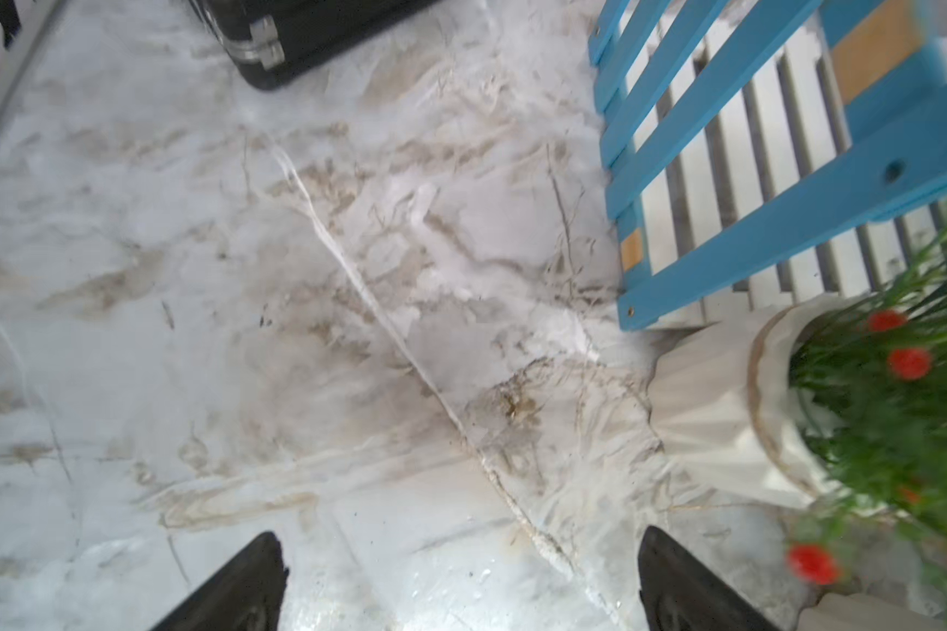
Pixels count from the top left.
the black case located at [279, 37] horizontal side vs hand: Left.
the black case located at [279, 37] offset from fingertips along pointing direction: 0.198 m.
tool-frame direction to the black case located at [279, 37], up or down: Up.
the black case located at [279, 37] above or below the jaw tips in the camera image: Above.
